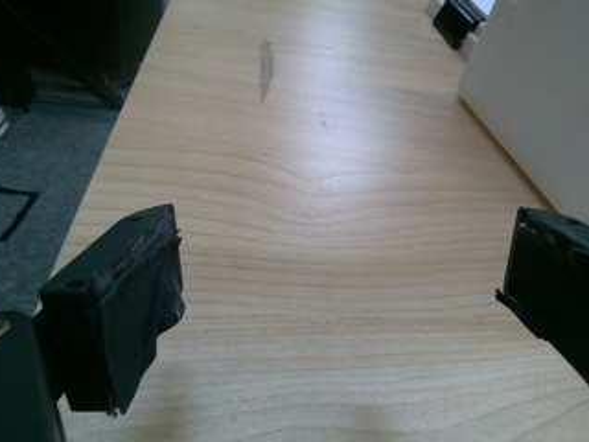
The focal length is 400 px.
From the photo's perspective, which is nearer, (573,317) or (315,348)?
(573,317)

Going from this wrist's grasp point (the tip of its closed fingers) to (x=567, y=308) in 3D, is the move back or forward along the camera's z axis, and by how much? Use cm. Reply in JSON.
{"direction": "back", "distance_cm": 3.5}

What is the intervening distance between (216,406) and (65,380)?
0.054m

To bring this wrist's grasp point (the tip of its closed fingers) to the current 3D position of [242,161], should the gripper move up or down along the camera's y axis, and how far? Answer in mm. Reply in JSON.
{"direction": "up", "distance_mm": 36}

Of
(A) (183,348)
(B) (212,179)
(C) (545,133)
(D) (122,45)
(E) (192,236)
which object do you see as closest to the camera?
(A) (183,348)

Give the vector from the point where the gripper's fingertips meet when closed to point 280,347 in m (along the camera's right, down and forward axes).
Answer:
(-0.017, 0.033, 0.014)

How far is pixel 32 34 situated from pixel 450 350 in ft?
4.646

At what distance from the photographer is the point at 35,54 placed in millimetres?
1329

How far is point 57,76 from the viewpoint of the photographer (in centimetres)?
139.2

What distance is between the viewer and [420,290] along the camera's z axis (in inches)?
6.08

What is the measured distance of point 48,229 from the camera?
1.009 meters

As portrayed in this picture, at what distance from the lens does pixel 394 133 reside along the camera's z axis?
0.237m

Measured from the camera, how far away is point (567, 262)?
0.252 ft

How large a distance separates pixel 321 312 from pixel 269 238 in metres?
0.037

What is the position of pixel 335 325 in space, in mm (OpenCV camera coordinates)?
(14, 36, 137)

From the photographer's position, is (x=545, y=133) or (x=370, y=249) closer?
(x=370, y=249)

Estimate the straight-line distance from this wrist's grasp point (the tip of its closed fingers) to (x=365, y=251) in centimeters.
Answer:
5.3

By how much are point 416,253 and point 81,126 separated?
4.646ft

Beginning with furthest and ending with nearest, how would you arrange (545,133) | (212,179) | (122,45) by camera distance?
(122,45)
(545,133)
(212,179)

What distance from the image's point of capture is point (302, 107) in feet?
0.784

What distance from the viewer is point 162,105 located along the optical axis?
8.35 inches

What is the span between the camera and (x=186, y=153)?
0.616ft

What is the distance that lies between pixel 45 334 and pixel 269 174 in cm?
13.3

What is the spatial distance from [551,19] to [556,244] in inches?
7.08

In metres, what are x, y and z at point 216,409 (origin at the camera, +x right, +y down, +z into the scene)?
(-0.022, 0.052, 0.110)

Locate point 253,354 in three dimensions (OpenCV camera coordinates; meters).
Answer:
(-0.013, 0.041, 0.124)
